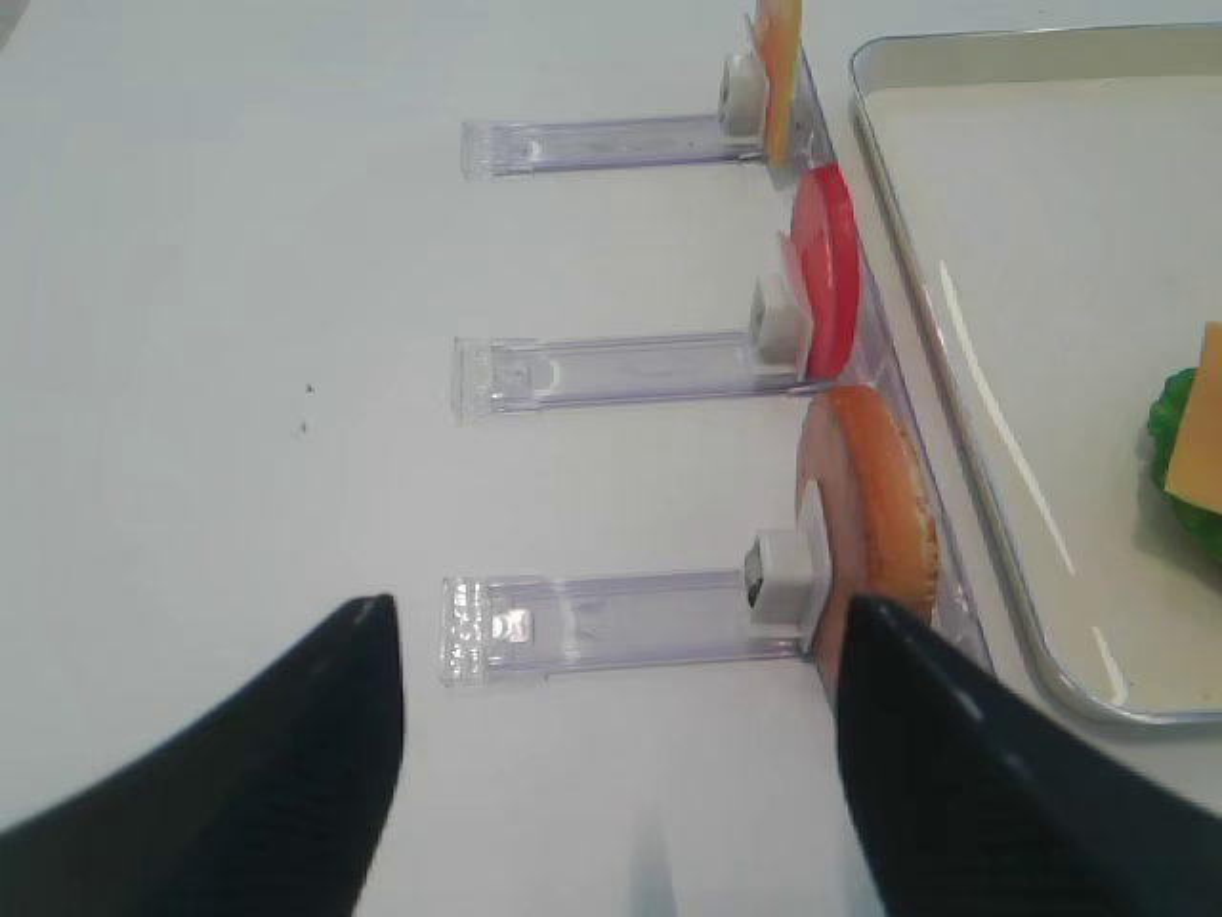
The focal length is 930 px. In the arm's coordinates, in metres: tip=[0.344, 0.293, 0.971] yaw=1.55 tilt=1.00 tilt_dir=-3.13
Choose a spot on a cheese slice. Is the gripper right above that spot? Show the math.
Cheese slice: pixel (1194, 476)
Going straight down, the gripper lands at: (652, 900)
Offset right in the picture ≈ 0.186 m
Offset up in the picture ≈ 0.116 m
Picture right, in the arm's axes = (cos(yaw), sin(yaw)) = (cos(1.55), sin(1.55)) = (0.021, 1.000)
Picture up, in the arm's axes = (-sin(yaw), cos(yaw)) = (-1.000, 0.021)
Move = offset right · picture right + offset up · picture up = 0.186 · (0.021, 1.000) + 0.116 · (-1.000, 0.021) = (-0.112, 0.188) m
Goal = tip + move = (0.344, 0.293) + (-0.112, 0.188) = (0.232, 0.481) m
Distance to move = √((-0.112)² + 0.188²) = 0.219 m
Lined up (within 0.02 m)? 0.219 ≥ 0.02, so no
